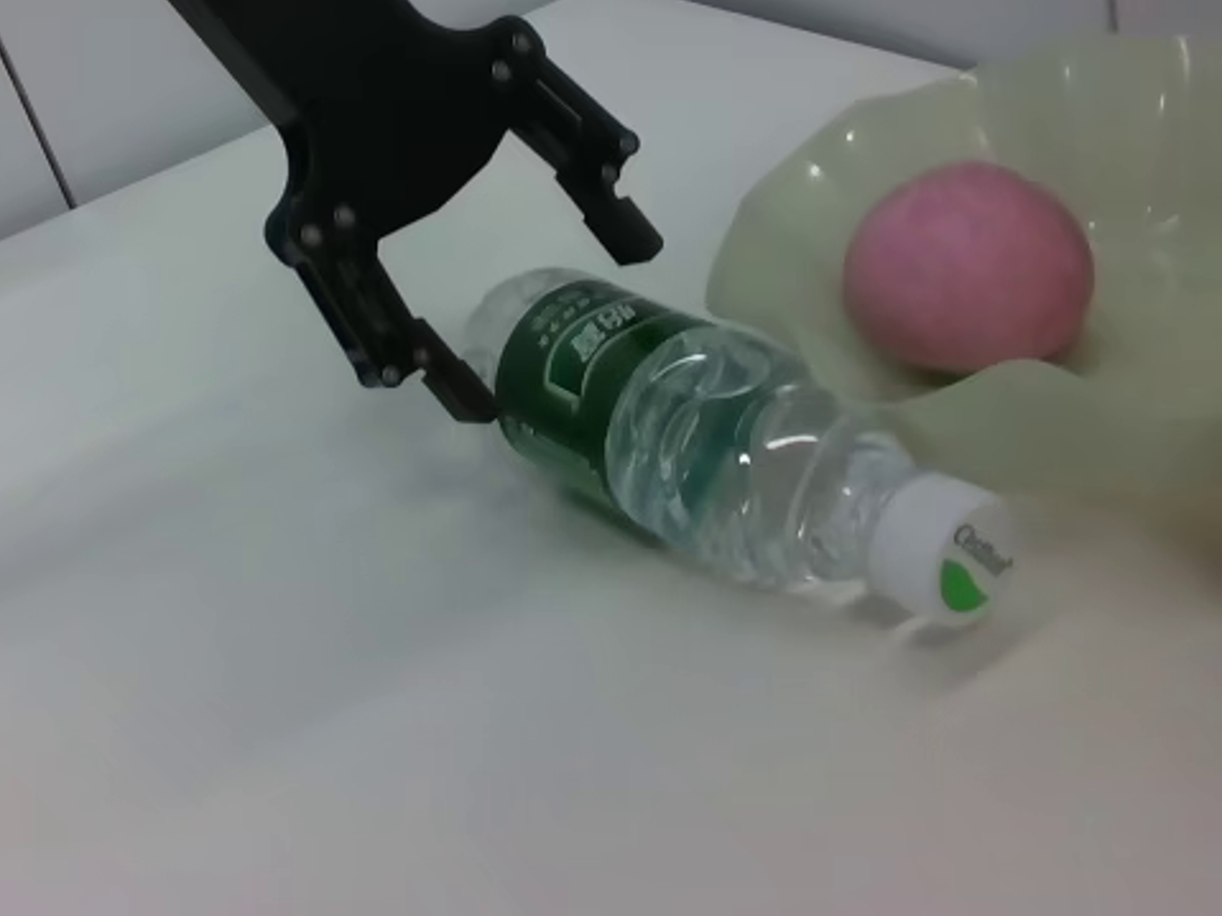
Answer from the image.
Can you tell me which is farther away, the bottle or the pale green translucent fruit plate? the pale green translucent fruit plate
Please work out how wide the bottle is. about 2.3 inches
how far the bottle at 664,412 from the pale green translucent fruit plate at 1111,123 about 7.9 inches
